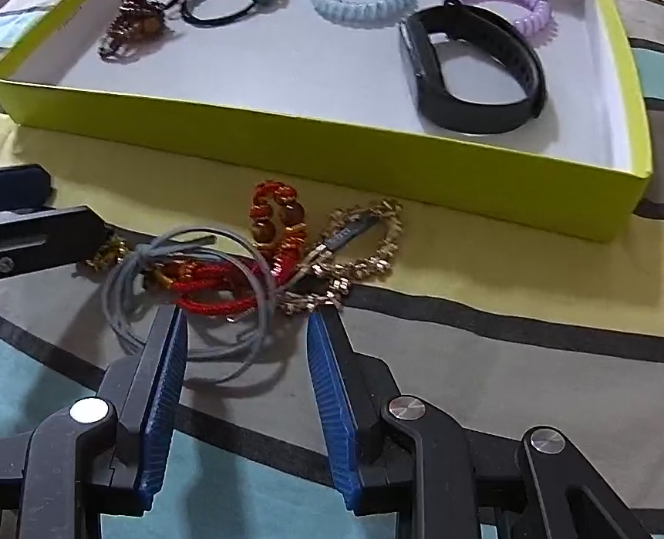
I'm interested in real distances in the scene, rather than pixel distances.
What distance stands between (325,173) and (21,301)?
122 millimetres

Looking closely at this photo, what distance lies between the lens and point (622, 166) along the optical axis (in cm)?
13.2

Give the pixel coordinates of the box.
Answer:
[324,145]

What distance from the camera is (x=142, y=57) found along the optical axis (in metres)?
0.209

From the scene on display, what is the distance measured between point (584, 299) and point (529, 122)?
0.070 meters

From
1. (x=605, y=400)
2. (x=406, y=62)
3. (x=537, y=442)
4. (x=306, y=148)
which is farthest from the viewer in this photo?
(x=406, y=62)

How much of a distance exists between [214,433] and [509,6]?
0.733 feet

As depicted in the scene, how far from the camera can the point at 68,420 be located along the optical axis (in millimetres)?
71

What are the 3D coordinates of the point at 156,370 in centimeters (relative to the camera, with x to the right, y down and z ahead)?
(-3.4, 2.1, 8.9)

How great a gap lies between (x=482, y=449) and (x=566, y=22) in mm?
205

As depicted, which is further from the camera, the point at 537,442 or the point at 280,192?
the point at 280,192

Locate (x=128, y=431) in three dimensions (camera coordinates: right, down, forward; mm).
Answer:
(-34, 29, 73)

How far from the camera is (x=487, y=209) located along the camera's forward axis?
0.143 metres

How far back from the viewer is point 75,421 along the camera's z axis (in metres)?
0.071

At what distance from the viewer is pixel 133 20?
0.203m

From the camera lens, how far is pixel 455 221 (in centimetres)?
14.9

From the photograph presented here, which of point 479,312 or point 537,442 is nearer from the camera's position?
point 537,442

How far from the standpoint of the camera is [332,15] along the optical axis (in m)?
0.202

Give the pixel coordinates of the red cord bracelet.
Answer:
(213, 291)
